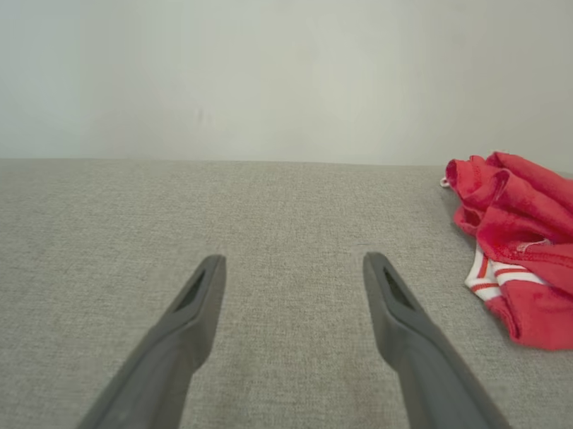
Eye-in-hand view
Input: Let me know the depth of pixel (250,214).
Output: Approx. 24.9 centimeters.
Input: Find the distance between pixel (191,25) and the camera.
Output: Approx. 43.8 centimeters.
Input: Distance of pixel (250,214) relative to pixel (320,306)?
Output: Approx. 10.0 centimeters.
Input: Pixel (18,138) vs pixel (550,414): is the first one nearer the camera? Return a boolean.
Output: False
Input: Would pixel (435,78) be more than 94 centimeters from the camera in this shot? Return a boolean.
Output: False
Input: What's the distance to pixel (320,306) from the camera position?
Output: Approx. 17.2 centimeters.
